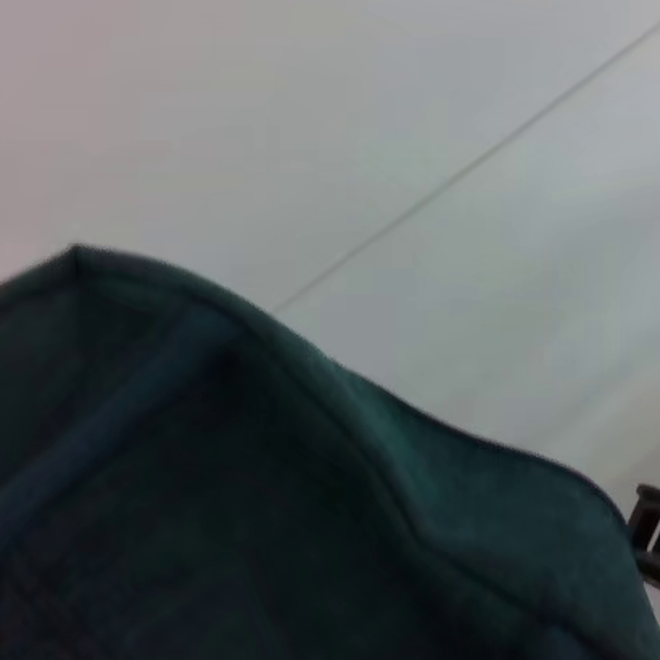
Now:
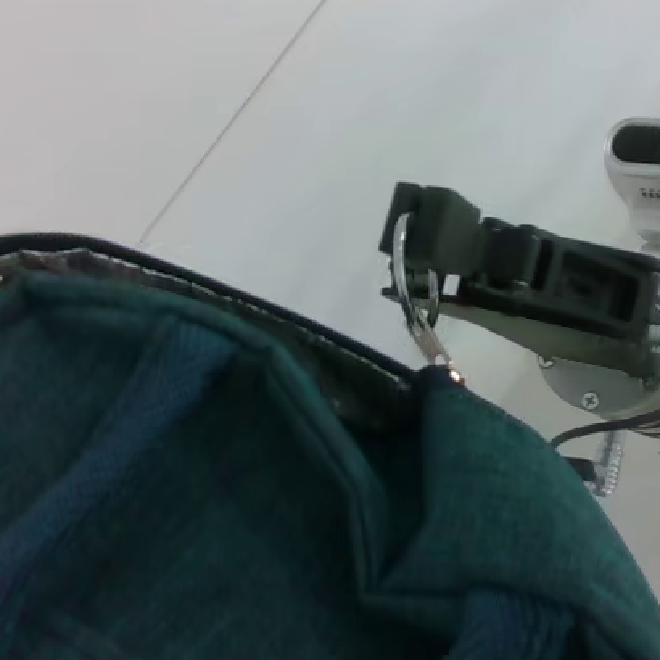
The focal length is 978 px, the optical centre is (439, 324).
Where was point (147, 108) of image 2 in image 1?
[292, 214]
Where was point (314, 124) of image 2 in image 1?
[433, 261]
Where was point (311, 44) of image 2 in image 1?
[454, 190]
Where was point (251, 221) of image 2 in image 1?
[348, 334]
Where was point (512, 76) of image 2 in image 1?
[623, 259]
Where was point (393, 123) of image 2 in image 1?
[503, 276]
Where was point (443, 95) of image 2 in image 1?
[556, 262]
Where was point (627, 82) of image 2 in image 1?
out of view
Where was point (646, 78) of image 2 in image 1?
out of view
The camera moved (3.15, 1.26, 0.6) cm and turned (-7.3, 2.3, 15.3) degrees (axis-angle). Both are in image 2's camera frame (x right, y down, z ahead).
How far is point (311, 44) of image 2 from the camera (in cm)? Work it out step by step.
Match in image 1: (454, 190)
Lens distortion: small
Corrected for the turn = (454, 190) rotated by (7.3, -2.3, -15.3) degrees = (361, 67)
Disparity in x = 361 − 311 = 50 px
Pixels from centre = 361 − 439 = -78 px
Depth = (focal length × move right − pixels from centre × move ahead) / disparity = (978 × 3.15 − (-78) × 0.6) / 50 = (3080.7 − (-46.8)) / 50 = 3127.5 / 50 = 62.5 cm
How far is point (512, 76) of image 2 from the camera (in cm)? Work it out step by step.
Match in image 1: (623, 259)
Lens distortion: small
Corrected for the turn = (623, 259) rotated by (7.3, -2.3, -15.3) degrees = (546, 92)
Disparity in x = 546 − 512 = 34 px
Pixels from centre = 546 − 439 = 107 px
Depth = (focal length × move right − pixels from centre × move ahead) / disparity = (978 × 3.15 − 107 × 0.6) / 34 = (3080.7 − 64.2) / 34 = 3016.5 / 34 = 88.7 cm
